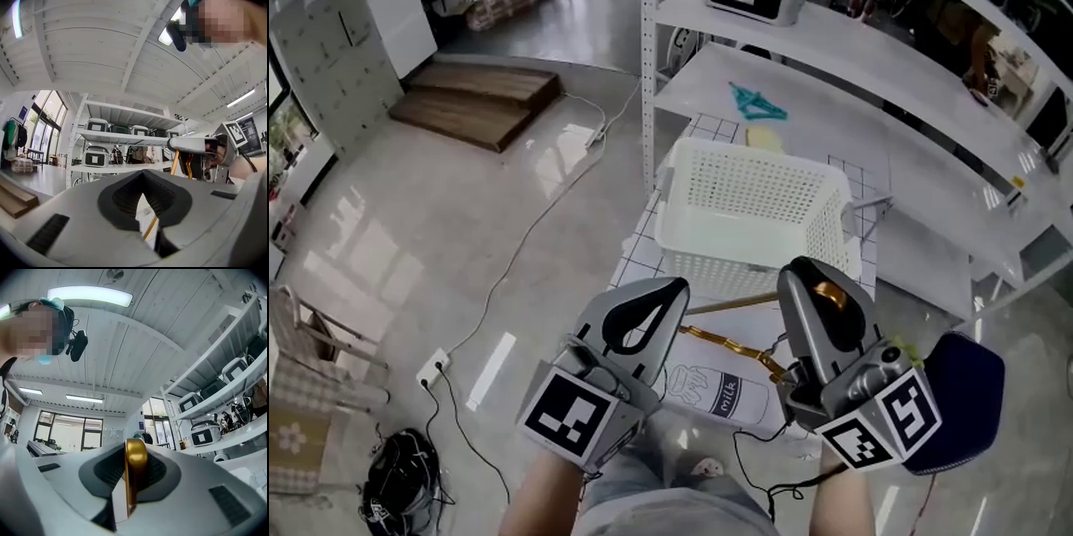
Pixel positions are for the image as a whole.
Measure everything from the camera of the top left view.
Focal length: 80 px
Is the spot at pixel 190,66 nearer the camera than the spot at pixel 150,99 is? Write 1 for yes and 0 for no.
1
Estimate how far from the lens the spot at pixel 134,67 is.
1.33 meters
Determine whether the spot at pixel 110,140 or the spot at pixel 99,79 is closer to the camera.
the spot at pixel 110,140
The spot at pixel 142,113 is how far from the camera?
1.20 meters
